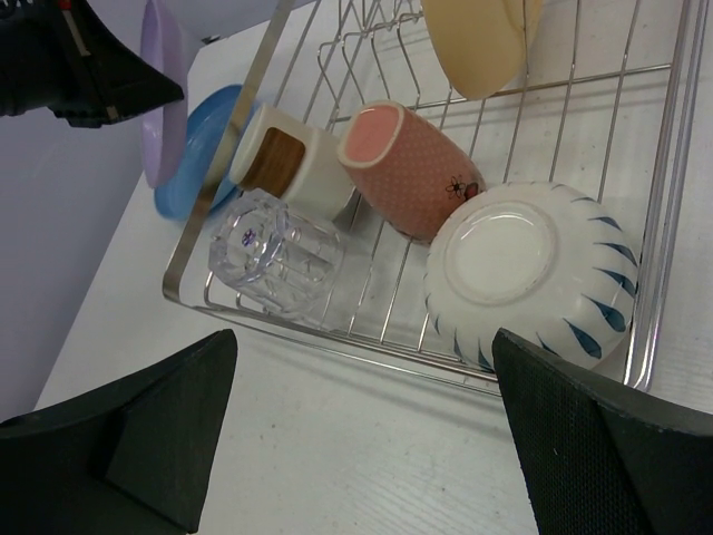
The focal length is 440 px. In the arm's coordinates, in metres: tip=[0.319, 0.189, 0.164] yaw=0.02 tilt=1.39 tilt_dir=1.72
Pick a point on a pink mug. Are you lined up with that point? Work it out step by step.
Pink mug: pixel (409, 172)
Going straight down, the gripper lands at: (511, 399)
Error right in the image ≈ -0.006 m
Error up in the image ≈ 0.105 m
Image right, in the arm's axes = (cos(yaw), sin(yaw)) = (cos(0.02), sin(0.02)) = (1.000, 0.020)
Image up, in the arm's axes = (-sin(yaw), cos(yaw)) = (-0.020, 1.000)
Move = error right · image right + error up · image up = -0.006 · (1.000, 0.020) + 0.105 · (-0.020, 1.000) = (-0.008, 0.105) m
Target = tip + move = (0.319, 0.189) + (-0.008, 0.105) = (0.311, 0.294) m
Distance to move = √((-0.008)² + 0.105²) = 0.105 m
Lined up (within 0.02 m)? 0.105 ≥ 0.02, so no
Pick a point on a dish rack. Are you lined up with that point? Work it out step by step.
Dish rack: pixel (595, 117)
Going straight down, the gripper lands at: (511, 399)
Error right in the image ≈ 0.086 m
Error up in the image ≈ 0.174 m
Image right, in the arm's axes = (cos(yaw), sin(yaw)) = (cos(0.02), sin(0.02)) = (1.000, 0.020)
Image up, in the arm's axes = (-sin(yaw), cos(yaw)) = (-0.020, 1.000)
Move = error right · image right + error up · image up = 0.086 · (1.000, 0.020) + 0.174 · (-0.020, 1.000) = (0.083, 0.176) m
Target = tip + move = (0.319, 0.189) + (0.083, 0.176) = (0.402, 0.365) m
Distance to move = √(0.083² + 0.176²) = 0.195 m
Lined up (within 0.02 m)? 0.195 ≥ 0.02, so no
